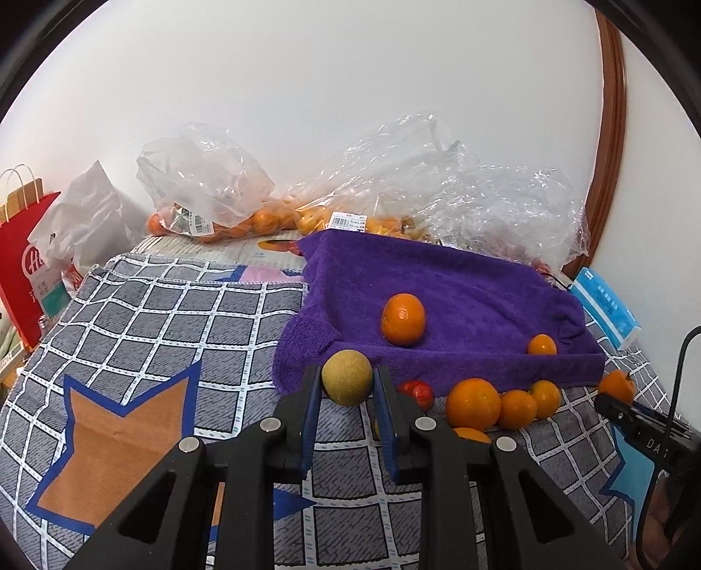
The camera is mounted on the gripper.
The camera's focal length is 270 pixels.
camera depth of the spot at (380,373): 11.0 cm.
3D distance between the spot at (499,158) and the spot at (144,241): 65.3 cm.
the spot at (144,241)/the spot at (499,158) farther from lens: The spot at (499,158).
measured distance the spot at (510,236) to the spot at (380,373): 37.3 cm.
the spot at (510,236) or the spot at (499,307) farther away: The spot at (510,236).
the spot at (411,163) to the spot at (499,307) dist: 25.6 cm.
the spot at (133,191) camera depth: 38.8 cm.
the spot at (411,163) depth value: 37.7 cm.
